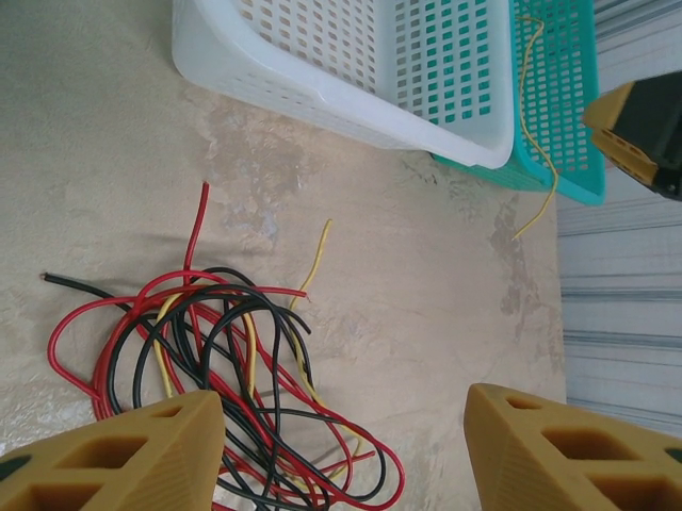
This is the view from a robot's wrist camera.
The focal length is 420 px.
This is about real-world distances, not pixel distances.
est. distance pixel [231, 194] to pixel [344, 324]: 0.134 m
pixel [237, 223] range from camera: 0.268 m
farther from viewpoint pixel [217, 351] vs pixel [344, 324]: pixel [344, 324]
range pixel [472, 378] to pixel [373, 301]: 0.186 m
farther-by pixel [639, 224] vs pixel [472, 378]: 0.201 m
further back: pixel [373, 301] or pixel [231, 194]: pixel [373, 301]
